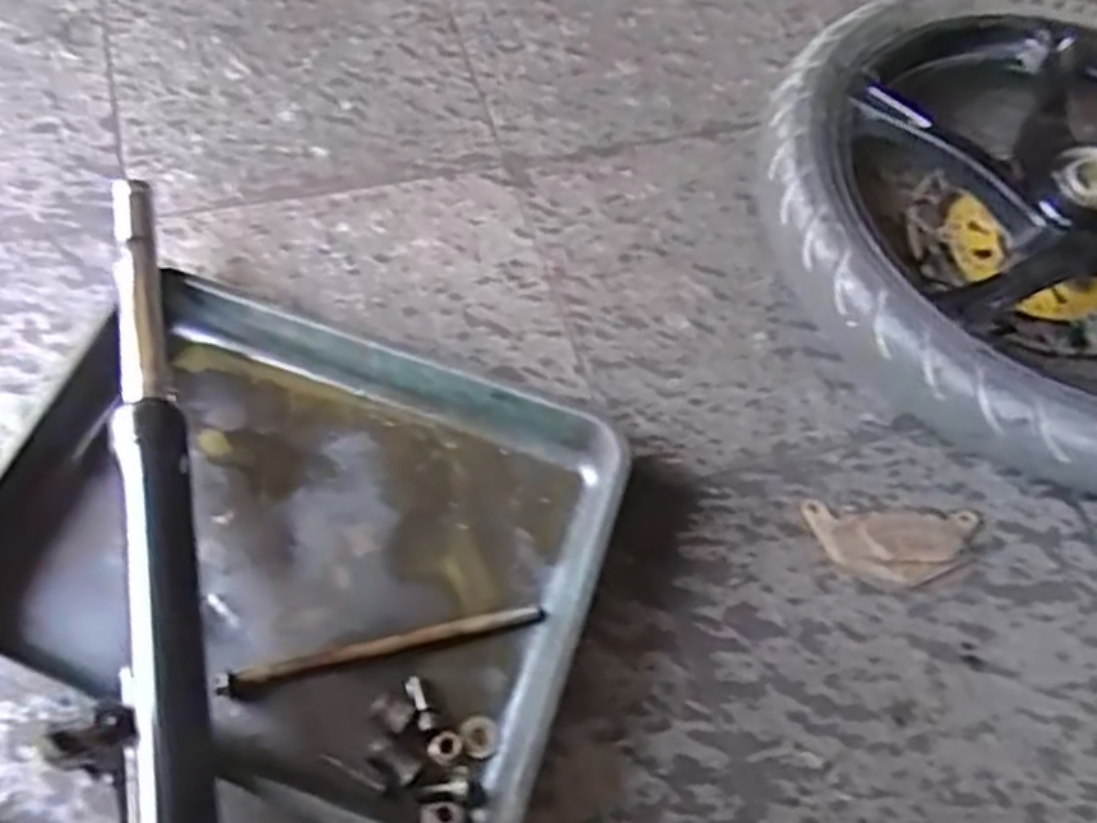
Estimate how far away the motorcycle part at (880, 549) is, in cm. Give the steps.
Endpoints: (800, 513), (982, 525)
Real size ~ 11.8 cm
Size in pixels = sqrt((982 - 800)**2 + (525 - 513)**2) = 182 px
Focal length ~ 950 px
Distance from the camera = focal length * real size / size in pixels = 950 * 11.8 / 182 = 61.6 cm
